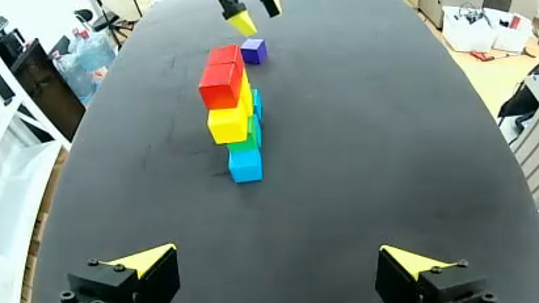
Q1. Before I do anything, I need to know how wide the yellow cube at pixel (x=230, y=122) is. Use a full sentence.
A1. For the yellow cube at pixel (x=230, y=122), the width is 0.036 metres.

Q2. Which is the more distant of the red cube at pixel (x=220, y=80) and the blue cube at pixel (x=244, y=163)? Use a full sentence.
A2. Of the red cube at pixel (x=220, y=80) and the blue cube at pixel (x=244, y=163), the one with the larger depth is the blue cube.

